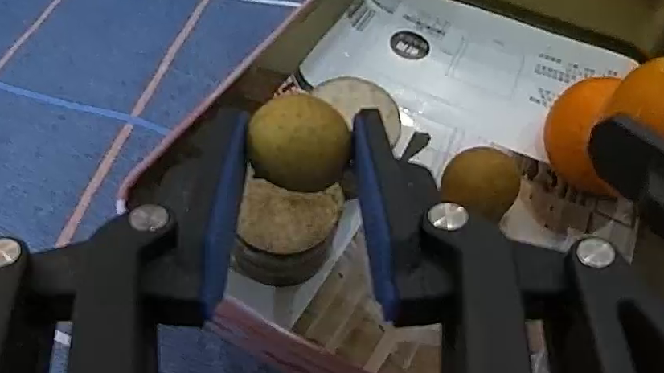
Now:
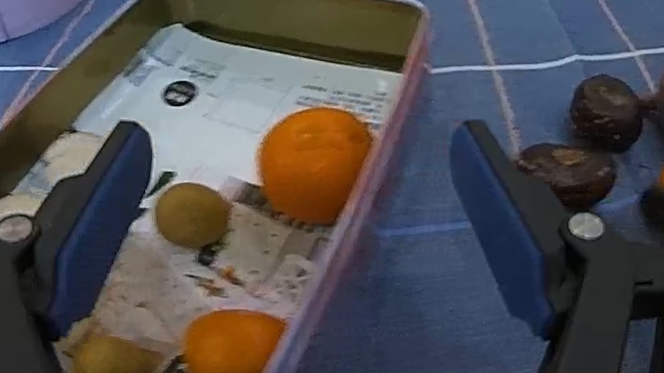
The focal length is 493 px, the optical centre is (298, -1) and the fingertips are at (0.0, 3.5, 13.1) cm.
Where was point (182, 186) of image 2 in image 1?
[480, 152]
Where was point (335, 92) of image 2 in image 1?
[571, 65]
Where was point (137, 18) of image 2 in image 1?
out of view
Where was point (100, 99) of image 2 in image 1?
[326, 41]
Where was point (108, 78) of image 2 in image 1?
[335, 18]
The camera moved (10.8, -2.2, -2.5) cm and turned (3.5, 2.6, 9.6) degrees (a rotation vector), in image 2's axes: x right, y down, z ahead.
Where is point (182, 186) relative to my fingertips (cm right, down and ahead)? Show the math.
In image 1: (480, 152)
Lens distortion: too large to triangulate
Estimated depth: about 17.6 cm
Right of the camera: about -4.5 cm
Down from the camera: about 7.2 cm
Offset = (right, down, depth) - fingertips = (-4.5, 7.2, 17.6) - (0.0, 3.5, 13.1) = (-4.5, 3.7, 4.5) cm
If I closed now, would that point be between the fingertips? no
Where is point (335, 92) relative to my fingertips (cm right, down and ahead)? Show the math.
In image 1: (571, 65)
Lens distortion: too large to triangulate
Estimated depth: about 24.0 cm
Right of the camera = (x - centre x) * depth / focal length = (335 - 298) * 24.0 / 493 = 1.8 cm
Down from the camera = (y - centre y) * depth / focal length = (92 - (-1)) * 24.0 / 493 = 4.5 cm
Offset = (right, down, depth) - fingertips = (1.8, 4.5, 24.0) - (0.0, 3.5, 13.1) = (1.8, 1.0, 10.9) cm
If I closed now, would that point be between the fingertips? no
